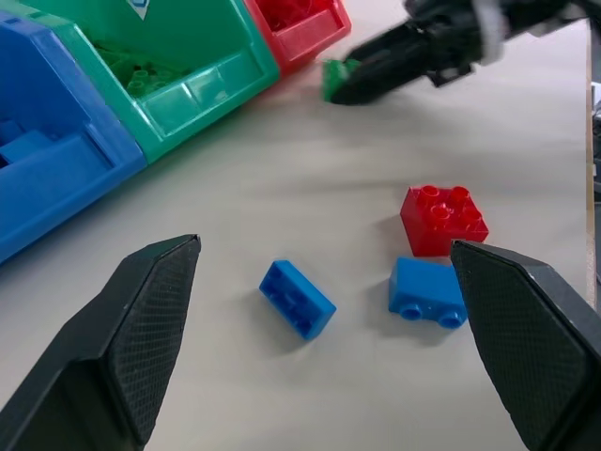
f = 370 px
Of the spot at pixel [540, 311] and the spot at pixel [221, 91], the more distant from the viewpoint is the spot at pixel [221, 91].
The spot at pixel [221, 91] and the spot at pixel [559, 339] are 8.0 inches apart.
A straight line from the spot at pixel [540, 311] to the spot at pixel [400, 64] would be 8.7 inches long.
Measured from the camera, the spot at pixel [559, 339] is 2.4 inches away.
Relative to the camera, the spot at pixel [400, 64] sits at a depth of 9.7 inches.
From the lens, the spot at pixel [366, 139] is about 9.3 inches away.
